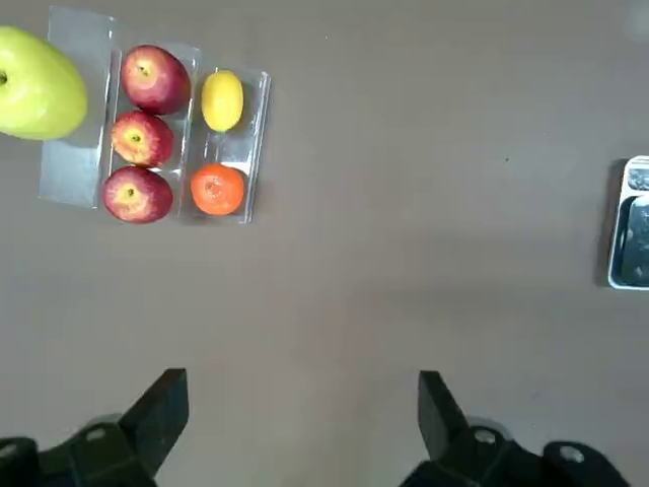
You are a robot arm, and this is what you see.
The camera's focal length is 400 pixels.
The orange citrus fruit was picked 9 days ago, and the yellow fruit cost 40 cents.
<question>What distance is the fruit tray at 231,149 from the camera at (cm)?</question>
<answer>62 cm</answer>
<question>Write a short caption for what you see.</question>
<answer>A robot's two black grippers face an assortment of fruit and clear plastic trays on a plain grey surface.</answer>
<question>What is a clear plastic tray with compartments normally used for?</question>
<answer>It is used to hold items and keep them sorted or separated.</answer>
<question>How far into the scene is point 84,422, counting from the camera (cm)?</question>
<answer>70 cm</answer>
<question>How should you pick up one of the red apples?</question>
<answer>Gently, to avoid bruising it</answer>
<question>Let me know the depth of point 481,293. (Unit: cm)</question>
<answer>64 cm</answer>
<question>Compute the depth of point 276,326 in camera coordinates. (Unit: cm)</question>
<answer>66 cm</answer>
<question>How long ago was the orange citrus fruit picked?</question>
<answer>9 days ago</answer>
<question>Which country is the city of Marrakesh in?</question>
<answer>Morocco</answer>
